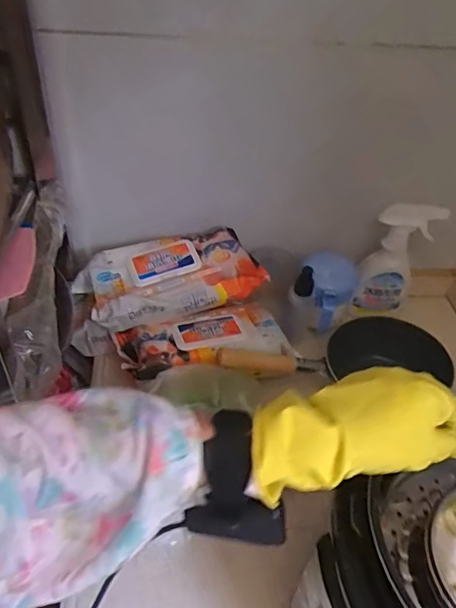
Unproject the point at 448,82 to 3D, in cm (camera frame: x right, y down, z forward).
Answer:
(28.6, -28.7, 68.9)

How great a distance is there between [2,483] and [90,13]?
20.69 inches

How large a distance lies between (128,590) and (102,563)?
23.6 centimetres

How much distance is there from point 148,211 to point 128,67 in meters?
0.46

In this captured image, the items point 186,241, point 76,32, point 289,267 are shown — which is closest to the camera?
point 76,32

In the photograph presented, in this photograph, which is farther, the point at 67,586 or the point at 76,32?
the point at 76,32

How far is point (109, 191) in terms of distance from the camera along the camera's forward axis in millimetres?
1104

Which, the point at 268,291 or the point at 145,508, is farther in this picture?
the point at 268,291

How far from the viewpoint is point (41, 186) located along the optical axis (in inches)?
29.70

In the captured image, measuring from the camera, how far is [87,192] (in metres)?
1.09

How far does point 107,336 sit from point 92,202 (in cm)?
48.9

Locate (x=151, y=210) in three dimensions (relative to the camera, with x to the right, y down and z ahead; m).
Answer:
(-0.172, -0.210, 1.167)

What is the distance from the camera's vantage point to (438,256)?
2.894 feet

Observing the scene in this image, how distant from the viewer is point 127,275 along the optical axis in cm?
74.1

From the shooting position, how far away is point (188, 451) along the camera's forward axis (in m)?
0.34

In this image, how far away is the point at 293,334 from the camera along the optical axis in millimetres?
817

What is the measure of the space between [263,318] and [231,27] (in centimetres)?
40.2

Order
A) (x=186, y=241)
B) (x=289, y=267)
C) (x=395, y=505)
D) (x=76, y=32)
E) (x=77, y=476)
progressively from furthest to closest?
(x=289, y=267) > (x=186, y=241) > (x=76, y=32) > (x=395, y=505) > (x=77, y=476)

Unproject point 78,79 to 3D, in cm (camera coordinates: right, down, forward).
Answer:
(-22.0, -33.0, 77.0)

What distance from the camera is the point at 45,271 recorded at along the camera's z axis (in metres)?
0.61

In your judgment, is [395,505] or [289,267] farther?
[289,267]

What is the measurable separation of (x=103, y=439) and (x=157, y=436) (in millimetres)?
35

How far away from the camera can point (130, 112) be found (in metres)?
0.87
